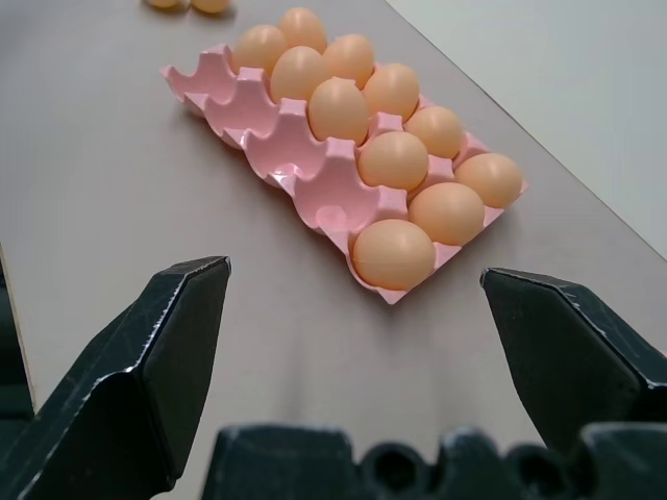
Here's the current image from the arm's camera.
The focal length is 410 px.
Operator: Distance from camera to point (x=418, y=379): does it exceed 30 cm?
Robot: No
Operator: how far past point (x=326, y=209) is point (x=376, y=76), depth-wise
Measure in cm.
Robot: 4.7
Operator: From where this photo was taken, how far away is point (x=448, y=215)? Measure in cm.
Robot: 22.8
Operator: the depth at point (x=304, y=304)? Measure in cm.
Robot: 22.7
Operator: please estimate depth for point (x=422, y=211)
Measure in cm.
Robot: 23.4
Operator: How far into the scene is point (x=35, y=369), counting from the camera? Measure in cm.
Robot: 19.3
